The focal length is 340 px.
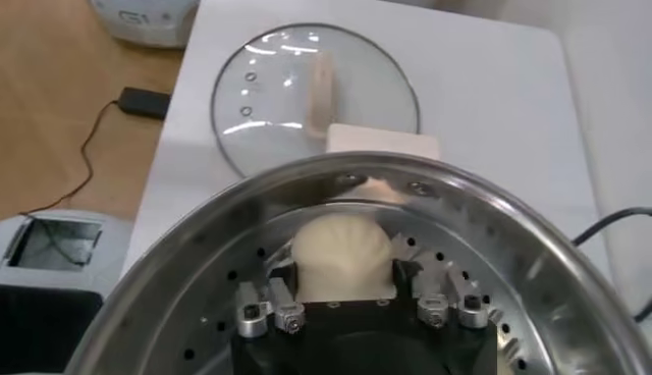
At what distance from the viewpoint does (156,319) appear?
0.732 ft

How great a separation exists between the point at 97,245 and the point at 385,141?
926 mm

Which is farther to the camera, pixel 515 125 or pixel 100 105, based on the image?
pixel 100 105

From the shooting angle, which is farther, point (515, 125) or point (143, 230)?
point (515, 125)

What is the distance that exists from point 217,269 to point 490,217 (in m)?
0.190

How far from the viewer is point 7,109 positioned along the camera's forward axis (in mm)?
1196

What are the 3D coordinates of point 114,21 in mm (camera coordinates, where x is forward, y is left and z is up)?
(1250, 806, 646)

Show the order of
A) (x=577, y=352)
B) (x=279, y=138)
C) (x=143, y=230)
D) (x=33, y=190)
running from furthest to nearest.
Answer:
(x=33, y=190), (x=279, y=138), (x=143, y=230), (x=577, y=352)

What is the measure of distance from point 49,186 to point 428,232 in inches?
52.55

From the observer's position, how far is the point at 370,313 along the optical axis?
15.5 centimetres

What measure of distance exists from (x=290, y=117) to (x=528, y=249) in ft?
1.096

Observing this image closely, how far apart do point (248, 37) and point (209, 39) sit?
5.5cm

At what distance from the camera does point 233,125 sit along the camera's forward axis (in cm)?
43.8

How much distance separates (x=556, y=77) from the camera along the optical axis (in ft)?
1.711

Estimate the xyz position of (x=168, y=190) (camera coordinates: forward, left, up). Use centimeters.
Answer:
(40.0, 19.2, 0.4)

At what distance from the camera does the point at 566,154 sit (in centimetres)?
47.6

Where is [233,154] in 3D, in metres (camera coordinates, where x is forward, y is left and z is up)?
(0.425, 0.120, 0.050)

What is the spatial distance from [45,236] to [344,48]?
92.0cm

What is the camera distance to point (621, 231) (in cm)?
42.6

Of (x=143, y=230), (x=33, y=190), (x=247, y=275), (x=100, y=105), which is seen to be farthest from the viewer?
(x=100, y=105)

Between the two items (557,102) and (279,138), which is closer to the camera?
(279,138)

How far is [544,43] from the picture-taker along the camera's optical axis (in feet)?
1.794

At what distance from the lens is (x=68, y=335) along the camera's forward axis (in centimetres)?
72.1
